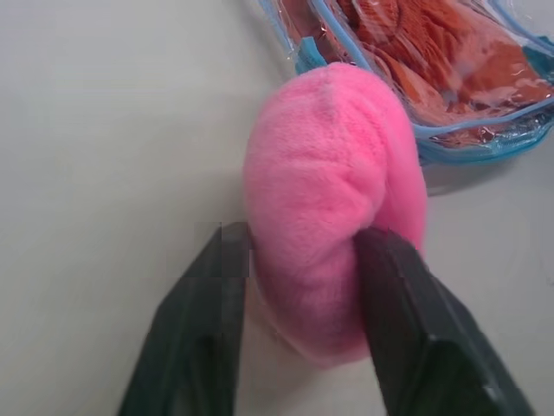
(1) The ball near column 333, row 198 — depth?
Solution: About 7.8 cm
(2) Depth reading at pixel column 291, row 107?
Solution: About 8.9 cm
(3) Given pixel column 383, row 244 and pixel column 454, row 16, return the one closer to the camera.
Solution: Pixel column 383, row 244
